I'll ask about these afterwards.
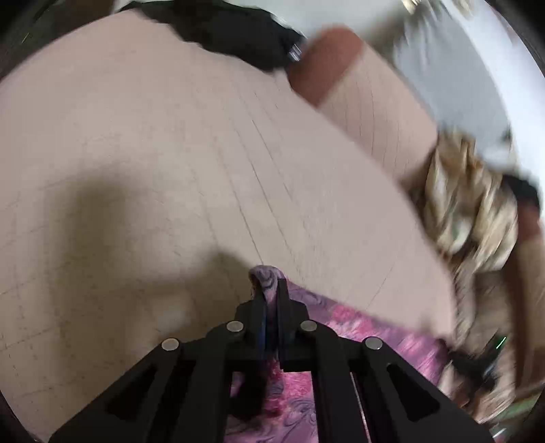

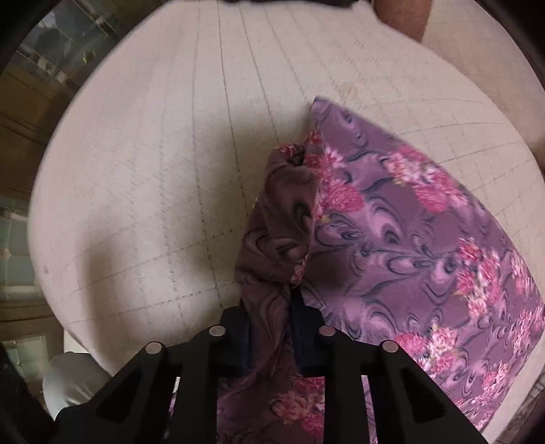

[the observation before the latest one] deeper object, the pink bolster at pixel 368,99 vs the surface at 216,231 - The pink bolster at pixel 368,99.
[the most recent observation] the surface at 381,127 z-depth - 14.7 cm.
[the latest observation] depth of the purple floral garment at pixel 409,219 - 12.6 cm.
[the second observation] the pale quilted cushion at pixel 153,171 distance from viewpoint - 16.9 cm.
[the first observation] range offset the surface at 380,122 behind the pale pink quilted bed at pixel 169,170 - 23.5 cm.
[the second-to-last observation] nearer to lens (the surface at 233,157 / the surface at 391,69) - The surface at 233,157.
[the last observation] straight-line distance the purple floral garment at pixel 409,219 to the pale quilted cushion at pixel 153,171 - 21.7 cm.
